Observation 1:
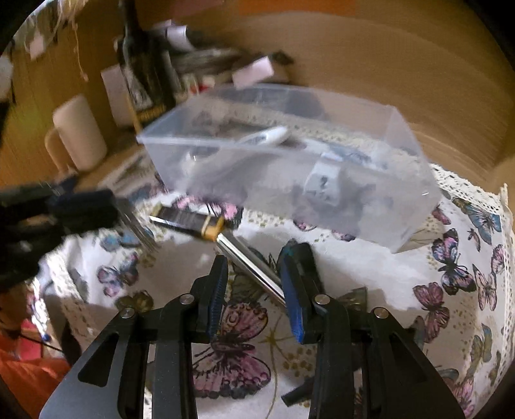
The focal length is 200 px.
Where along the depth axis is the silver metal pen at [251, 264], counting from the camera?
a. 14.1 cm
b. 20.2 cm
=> a.
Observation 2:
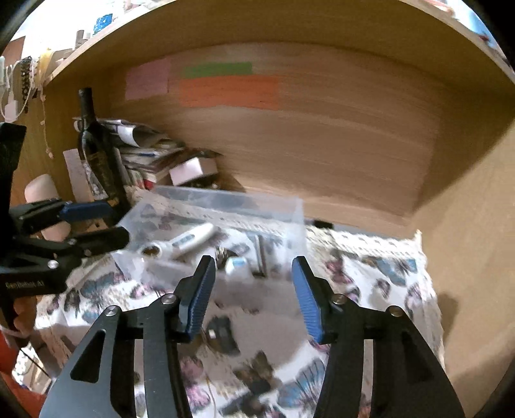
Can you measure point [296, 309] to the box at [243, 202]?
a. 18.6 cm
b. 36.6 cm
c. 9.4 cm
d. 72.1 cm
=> a.
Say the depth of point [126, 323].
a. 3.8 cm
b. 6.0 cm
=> b.
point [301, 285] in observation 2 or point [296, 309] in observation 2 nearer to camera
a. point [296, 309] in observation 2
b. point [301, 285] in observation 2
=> b.
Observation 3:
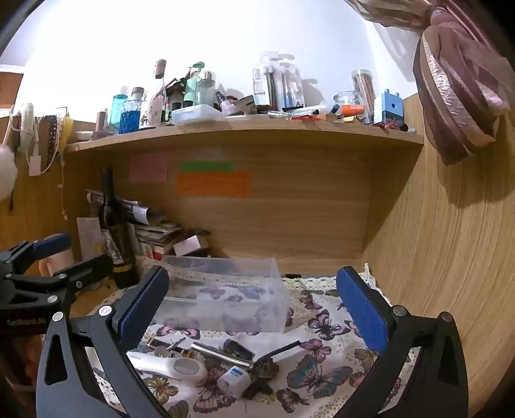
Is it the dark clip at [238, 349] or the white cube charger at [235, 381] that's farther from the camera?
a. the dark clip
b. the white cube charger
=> a.
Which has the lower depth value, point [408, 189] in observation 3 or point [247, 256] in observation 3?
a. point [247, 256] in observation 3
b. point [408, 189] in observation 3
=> b.
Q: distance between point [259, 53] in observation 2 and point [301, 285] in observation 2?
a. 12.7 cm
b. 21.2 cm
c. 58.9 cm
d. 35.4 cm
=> d.
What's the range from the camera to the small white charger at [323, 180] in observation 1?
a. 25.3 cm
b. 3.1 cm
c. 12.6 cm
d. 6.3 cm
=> c.
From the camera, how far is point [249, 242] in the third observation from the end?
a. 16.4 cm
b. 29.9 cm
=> a.
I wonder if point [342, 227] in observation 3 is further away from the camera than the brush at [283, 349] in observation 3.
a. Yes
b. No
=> a.
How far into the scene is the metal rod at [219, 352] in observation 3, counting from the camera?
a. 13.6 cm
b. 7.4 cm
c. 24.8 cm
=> c.
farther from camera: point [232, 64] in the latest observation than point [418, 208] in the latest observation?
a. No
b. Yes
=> b.
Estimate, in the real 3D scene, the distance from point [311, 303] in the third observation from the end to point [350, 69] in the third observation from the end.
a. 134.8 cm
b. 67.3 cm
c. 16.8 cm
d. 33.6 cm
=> d.
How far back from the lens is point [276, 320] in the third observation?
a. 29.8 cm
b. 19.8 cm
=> a.
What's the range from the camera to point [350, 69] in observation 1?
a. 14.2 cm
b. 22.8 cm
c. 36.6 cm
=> b.
